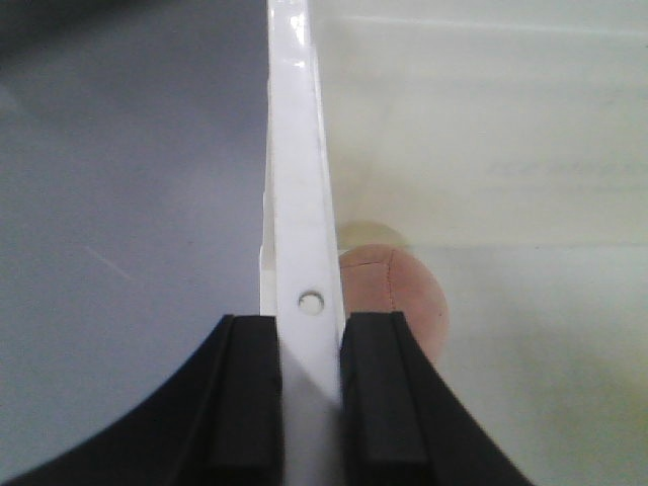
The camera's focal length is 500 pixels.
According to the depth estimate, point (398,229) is 36.6cm from the camera.
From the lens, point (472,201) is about 33.9cm away.
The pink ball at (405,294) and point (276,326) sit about 20.8cm from each other.
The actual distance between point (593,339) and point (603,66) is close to 22.2cm.
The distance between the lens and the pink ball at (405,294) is 30.1cm.
